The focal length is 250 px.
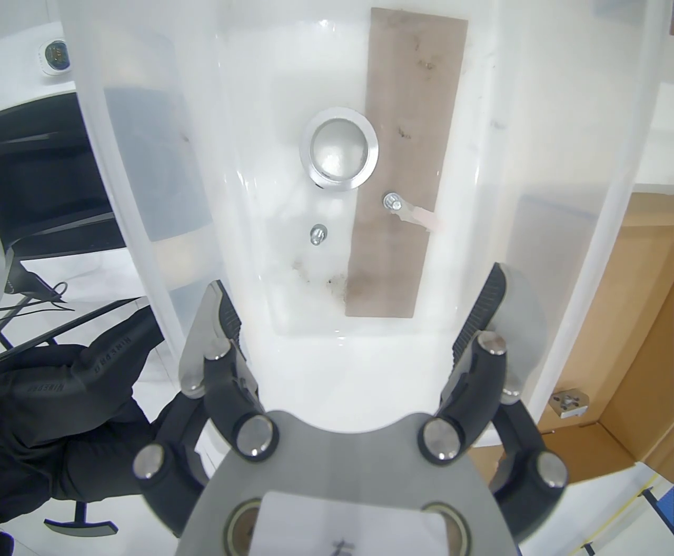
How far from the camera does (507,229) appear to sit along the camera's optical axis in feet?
0.668

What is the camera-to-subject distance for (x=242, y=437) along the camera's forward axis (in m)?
0.056

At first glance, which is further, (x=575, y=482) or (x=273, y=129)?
(x=575, y=482)

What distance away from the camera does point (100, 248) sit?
20.97 inches

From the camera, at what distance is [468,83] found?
159mm

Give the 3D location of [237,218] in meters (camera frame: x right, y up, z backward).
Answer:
(-0.080, 0.036, -0.185)

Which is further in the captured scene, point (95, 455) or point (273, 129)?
point (95, 455)

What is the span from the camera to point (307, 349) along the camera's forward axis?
24.1 cm

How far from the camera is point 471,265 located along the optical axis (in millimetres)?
215

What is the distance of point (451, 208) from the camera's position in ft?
0.635

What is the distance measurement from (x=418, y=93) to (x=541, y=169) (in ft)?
0.360

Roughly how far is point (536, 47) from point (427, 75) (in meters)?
0.074

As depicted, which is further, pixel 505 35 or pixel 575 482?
pixel 575 482

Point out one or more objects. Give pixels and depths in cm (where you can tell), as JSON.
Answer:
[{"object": "round cap", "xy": [338, 148], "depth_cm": 16.9}, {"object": "clear bin", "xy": [526, 157]}, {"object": "brown strip", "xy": [405, 157], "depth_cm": 17.6}, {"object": "tabbed bolt", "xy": [392, 202], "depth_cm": 18.6}, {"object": "small bolt", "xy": [317, 233], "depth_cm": 18.8}]

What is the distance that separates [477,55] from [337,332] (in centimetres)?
22.9

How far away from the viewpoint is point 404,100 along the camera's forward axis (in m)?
0.161

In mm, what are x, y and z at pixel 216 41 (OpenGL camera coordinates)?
(-78, 134, -140)

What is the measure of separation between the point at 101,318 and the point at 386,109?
4.159 feet
